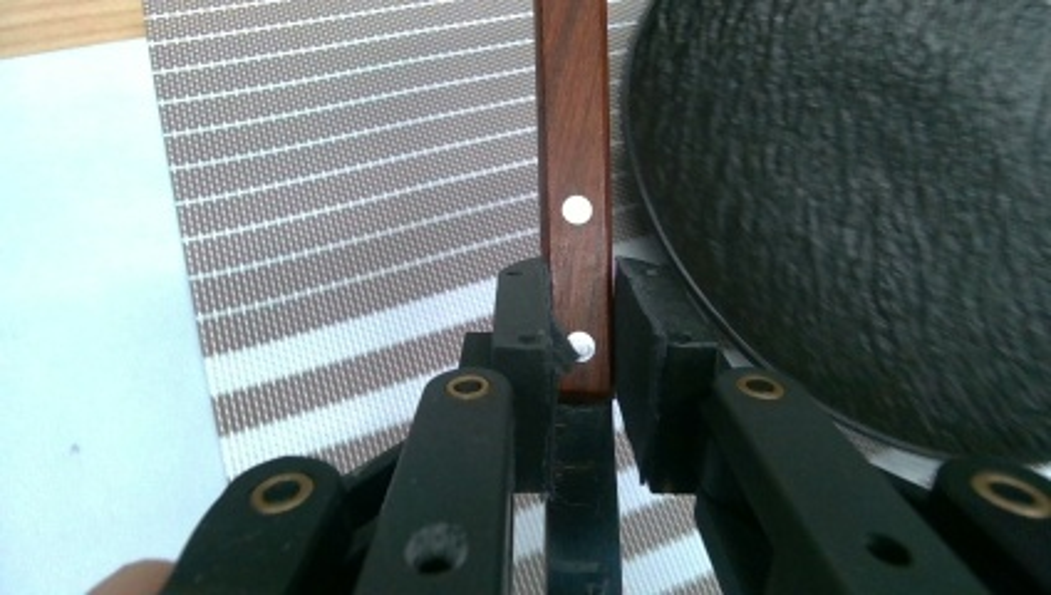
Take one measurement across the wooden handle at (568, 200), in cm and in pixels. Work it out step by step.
Real size: about 1.2 cm
Edges: (540, 201), (607, 199)
Size in the image = sqrt((607 - 540)^2 + (201 - 199)^2) = 67 px
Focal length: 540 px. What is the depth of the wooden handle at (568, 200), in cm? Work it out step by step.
Distance from the camera = focal length * real size / size in the image = 540 * 1.2 / 67 = 9.7 cm
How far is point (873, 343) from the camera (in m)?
0.166
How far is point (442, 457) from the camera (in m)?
0.060
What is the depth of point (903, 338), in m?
0.169
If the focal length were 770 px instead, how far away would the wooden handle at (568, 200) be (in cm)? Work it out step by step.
Distance from the camera = focal length * real size / size in the image = 770 * 1.2 / 67 = 13.8 cm
